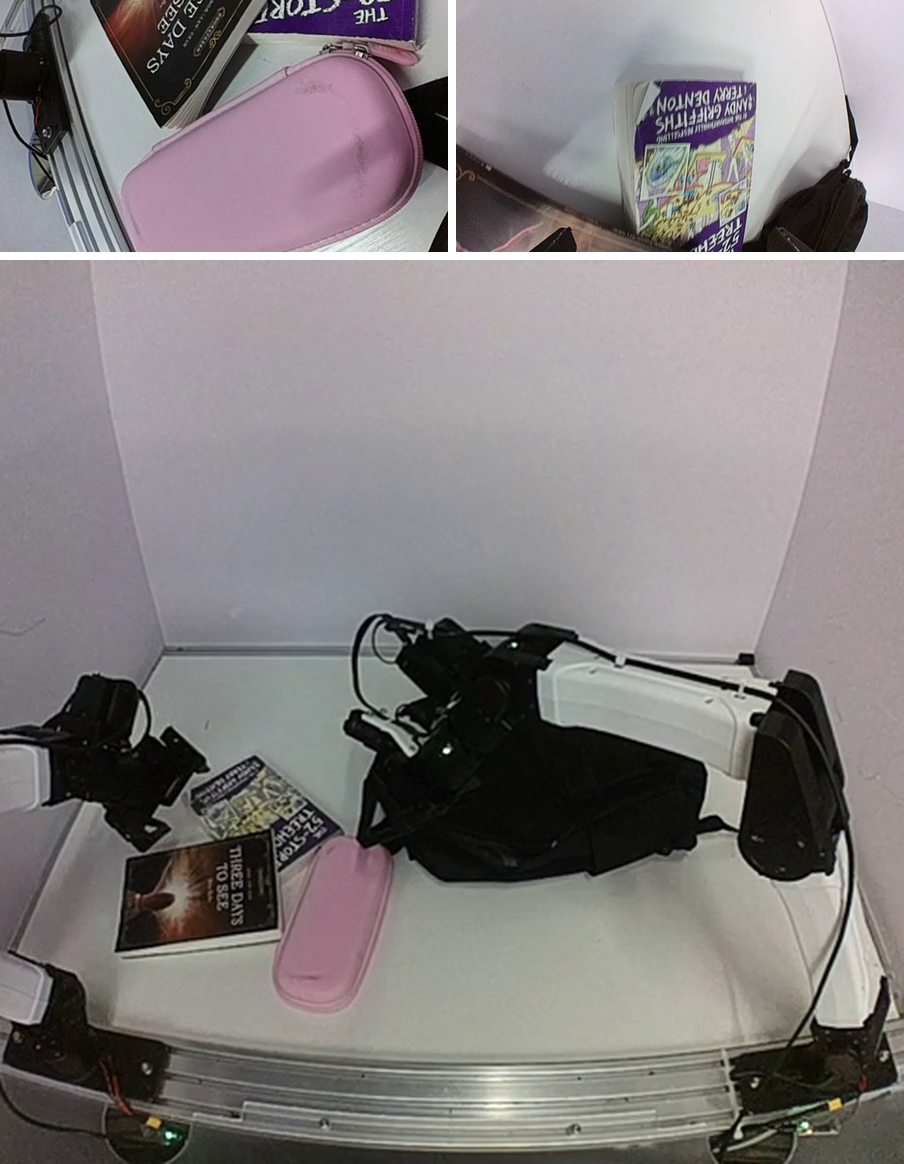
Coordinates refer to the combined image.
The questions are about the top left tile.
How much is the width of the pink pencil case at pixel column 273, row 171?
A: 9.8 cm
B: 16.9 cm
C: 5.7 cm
A
